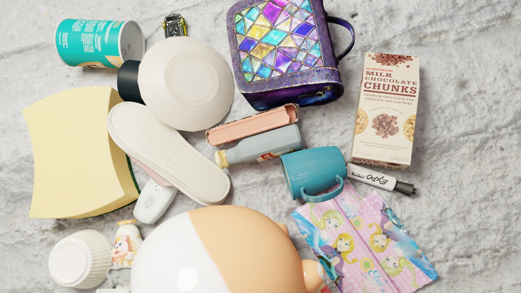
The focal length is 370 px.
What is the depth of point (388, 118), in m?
0.64
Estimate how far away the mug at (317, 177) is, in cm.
65.4
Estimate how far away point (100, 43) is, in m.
0.73
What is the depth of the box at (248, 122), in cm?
69.8
